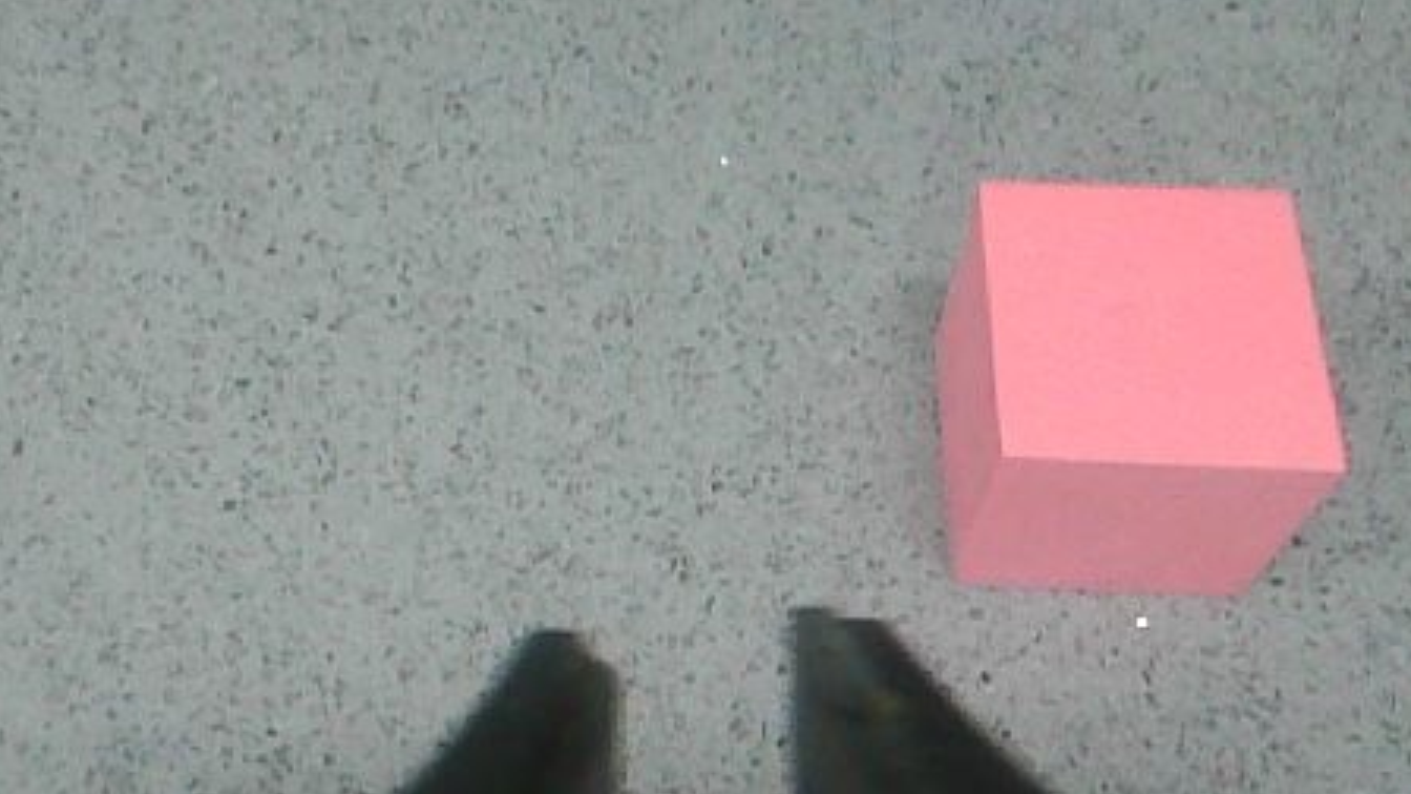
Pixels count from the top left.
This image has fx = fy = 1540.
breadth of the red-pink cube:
7.7 centimetres
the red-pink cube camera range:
27.4 centimetres
